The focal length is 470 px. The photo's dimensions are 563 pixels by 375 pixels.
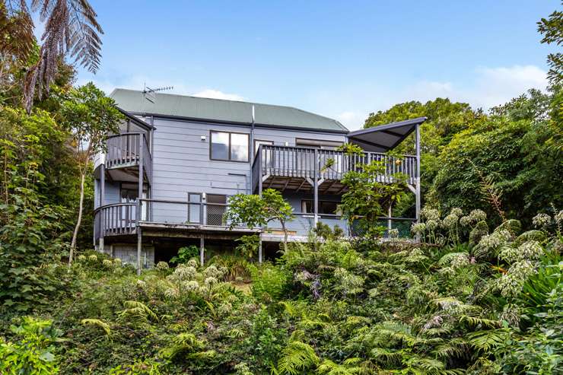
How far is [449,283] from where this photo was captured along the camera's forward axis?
6641mm

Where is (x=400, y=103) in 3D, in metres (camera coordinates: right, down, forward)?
(8.50, -5.97, 33.81)

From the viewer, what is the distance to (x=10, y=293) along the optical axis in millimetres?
6418

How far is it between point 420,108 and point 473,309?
2948 cm

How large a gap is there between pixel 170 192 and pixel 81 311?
10428mm

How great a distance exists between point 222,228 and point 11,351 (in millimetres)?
10678

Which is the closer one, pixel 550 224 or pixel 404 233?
pixel 550 224

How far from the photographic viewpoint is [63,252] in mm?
7281

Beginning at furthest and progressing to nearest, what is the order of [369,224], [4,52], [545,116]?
[545,116], [369,224], [4,52]

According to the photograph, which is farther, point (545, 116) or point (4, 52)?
point (545, 116)

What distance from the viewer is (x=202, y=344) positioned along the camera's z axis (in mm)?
5797

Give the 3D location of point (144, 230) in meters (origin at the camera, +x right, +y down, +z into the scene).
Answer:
(-4.09, 1.27, 14.12)

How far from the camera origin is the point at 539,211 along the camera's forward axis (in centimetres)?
1198

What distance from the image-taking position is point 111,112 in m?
14.1

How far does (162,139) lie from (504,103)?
15.9 meters

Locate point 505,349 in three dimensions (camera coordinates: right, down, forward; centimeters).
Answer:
(210, 152, 443)

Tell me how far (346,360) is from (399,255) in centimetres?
366

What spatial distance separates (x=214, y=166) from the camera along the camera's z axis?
57.6ft

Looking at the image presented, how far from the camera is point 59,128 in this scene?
17.2 m

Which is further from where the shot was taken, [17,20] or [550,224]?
[550,224]

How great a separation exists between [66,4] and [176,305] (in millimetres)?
4589

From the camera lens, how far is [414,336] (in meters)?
5.43

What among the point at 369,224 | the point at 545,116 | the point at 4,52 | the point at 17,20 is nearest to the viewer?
the point at 17,20
